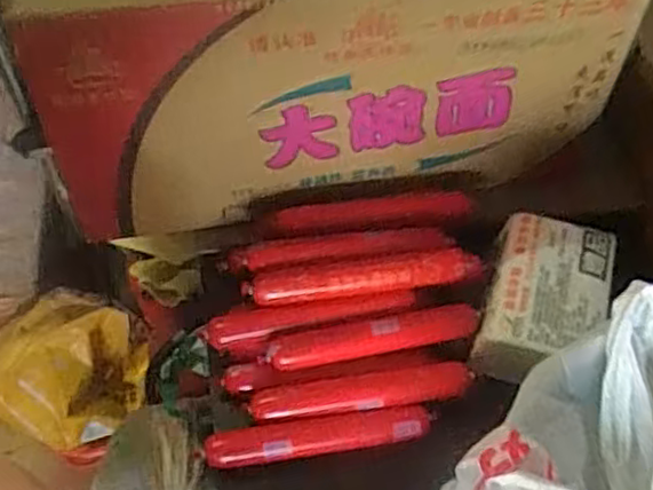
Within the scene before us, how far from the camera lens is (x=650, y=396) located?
47.8cm

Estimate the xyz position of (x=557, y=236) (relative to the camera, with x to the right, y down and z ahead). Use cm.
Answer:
(18.2, -0.7, 61.1)

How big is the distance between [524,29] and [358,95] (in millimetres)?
125

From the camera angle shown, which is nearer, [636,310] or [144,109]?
[636,310]

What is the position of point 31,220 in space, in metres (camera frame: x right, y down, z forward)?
(-0.496, -0.041, 1.276)

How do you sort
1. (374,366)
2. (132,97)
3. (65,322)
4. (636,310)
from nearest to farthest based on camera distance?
(636,310) → (132,97) → (374,366) → (65,322)

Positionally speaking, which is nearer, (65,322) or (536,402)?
(536,402)

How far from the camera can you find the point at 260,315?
59.3 cm

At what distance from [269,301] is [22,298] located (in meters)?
0.779

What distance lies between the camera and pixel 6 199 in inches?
50.16

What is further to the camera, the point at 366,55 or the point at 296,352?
the point at 296,352

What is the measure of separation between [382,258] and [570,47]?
0.207m

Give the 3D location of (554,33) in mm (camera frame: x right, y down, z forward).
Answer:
(160, -148, 544)

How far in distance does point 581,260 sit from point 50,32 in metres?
0.420

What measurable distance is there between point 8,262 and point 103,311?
26.6cm

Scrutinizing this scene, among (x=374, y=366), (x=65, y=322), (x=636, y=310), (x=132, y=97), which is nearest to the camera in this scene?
(x=636, y=310)

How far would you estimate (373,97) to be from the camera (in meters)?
0.575

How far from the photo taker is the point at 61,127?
1.925 feet

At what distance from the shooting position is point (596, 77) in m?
0.589

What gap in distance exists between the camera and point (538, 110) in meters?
0.611

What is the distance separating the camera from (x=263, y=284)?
59.7cm

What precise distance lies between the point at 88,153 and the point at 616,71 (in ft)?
1.359

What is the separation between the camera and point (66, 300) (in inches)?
45.02
